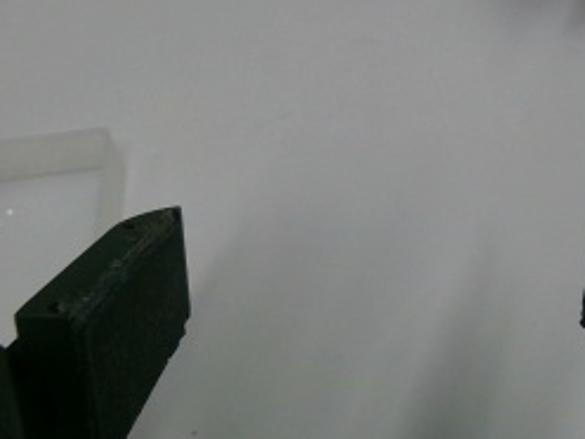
> Camera distance of the spot at pixel <263, 225> (m)? Digits only.
0.196
> Camera distance of the spot at pixel <12, 123> (m)? Digits only.
0.239
> Camera distance of the spot at pixel <350, 161> (m)? Digits only.
0.208
> Camera distance of the spot at pixel <454, 329> (m)? Digits only.
0.166
